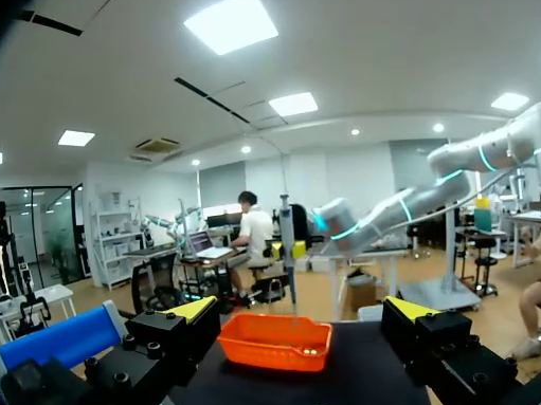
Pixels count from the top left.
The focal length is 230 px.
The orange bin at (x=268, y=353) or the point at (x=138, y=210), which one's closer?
The orange bin at (x=268, y=353).
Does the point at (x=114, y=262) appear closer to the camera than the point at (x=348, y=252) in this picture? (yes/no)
No.
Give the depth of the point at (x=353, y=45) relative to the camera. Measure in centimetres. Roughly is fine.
Approximately 170 centimeters.
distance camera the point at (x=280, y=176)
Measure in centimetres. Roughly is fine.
Approximately 561 centimeters.
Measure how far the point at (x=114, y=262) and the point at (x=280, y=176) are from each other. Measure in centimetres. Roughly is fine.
Approximately 433 centimeters.
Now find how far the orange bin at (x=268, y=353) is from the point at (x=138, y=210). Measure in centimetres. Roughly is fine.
Approximately 514 centimeters.
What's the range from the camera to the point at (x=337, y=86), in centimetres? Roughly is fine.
Approximately 257 centimeters.
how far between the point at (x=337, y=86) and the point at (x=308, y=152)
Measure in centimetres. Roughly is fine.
Approximately 273 centimeters.
